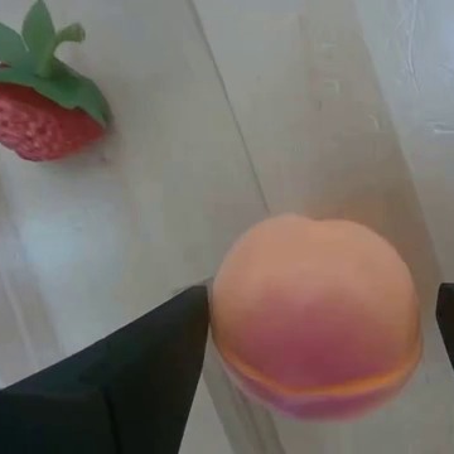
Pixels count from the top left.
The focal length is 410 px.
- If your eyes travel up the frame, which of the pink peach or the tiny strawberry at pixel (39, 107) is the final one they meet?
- the tiny strawberry
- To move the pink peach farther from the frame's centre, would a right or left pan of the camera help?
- left
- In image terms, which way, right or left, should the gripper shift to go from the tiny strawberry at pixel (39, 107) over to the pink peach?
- right
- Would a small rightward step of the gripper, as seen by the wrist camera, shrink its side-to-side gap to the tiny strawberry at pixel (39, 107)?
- no
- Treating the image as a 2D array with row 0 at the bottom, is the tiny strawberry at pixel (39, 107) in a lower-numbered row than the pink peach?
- no
